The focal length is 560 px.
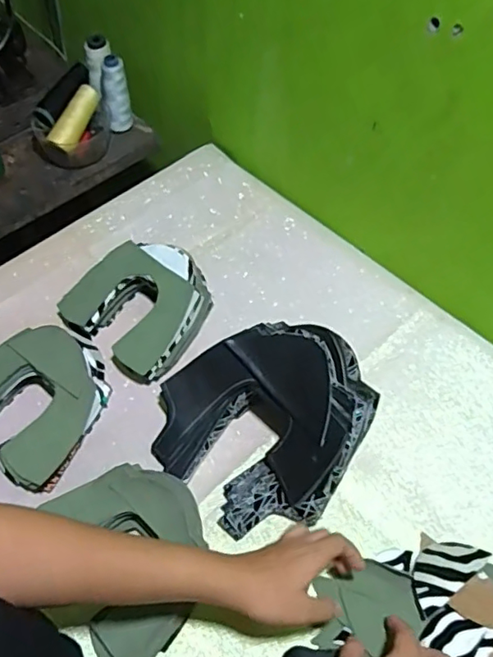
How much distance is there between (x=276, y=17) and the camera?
27.66 inches

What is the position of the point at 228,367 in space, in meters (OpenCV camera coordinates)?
(-0.023, 0.044, 0.596)

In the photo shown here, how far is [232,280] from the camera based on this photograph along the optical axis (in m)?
0.763

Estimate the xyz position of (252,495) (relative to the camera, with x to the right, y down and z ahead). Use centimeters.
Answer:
(0.2, 17.2, 56.3)

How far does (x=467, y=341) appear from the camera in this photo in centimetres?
71.5

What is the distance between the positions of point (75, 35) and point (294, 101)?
558mm

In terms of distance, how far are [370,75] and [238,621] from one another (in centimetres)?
57.7

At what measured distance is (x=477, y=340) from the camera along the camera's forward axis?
0.719 m

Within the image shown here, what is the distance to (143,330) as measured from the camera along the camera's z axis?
0.648 metres

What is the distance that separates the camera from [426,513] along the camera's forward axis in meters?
0.589

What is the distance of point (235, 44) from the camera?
2.510ft

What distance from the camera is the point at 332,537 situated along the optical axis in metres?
0.483

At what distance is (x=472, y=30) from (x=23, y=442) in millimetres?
577

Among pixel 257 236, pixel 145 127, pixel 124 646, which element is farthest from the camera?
pixel 145 127

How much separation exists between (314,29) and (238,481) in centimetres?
51.2

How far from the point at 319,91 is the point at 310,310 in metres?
0.263

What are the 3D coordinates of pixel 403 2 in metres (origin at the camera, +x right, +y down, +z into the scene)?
(0.141, -0.302, 0.575)

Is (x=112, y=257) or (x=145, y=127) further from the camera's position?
(x=145, y=127)

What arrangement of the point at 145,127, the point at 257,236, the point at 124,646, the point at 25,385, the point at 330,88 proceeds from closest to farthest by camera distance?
the point at 124,646
the point at 25,385
the point at 330,88
the point at 257,236
the point at 145,127

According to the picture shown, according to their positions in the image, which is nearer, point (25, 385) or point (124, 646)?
point (124, 646)

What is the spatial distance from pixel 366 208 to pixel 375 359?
0.203 m

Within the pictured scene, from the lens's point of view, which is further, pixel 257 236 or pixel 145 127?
pixel 145 127

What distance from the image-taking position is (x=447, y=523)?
1.920 ft
